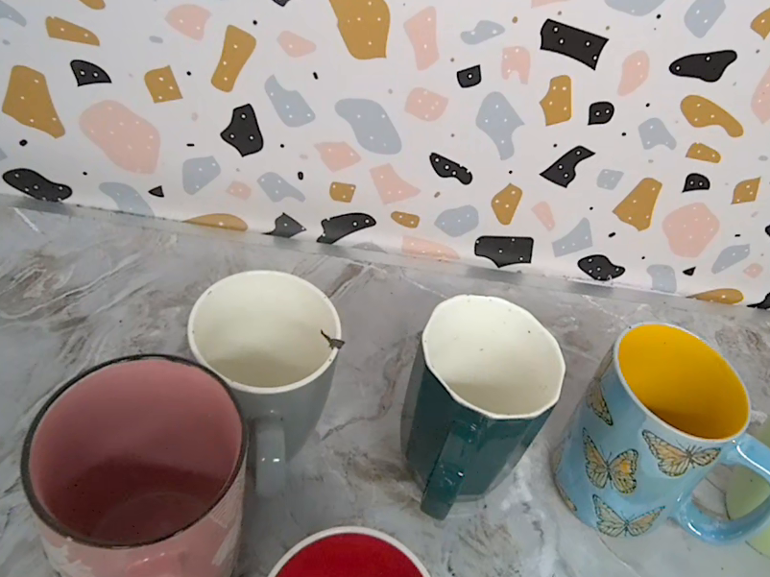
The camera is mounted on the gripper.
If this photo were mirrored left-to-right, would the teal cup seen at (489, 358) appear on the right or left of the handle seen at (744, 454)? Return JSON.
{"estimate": "right"}
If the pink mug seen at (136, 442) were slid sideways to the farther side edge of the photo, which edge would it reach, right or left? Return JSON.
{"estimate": "right"}
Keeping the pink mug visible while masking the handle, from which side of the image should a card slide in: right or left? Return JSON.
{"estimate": "right"}
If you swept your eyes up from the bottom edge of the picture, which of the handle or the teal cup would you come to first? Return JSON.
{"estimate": "the handle"}
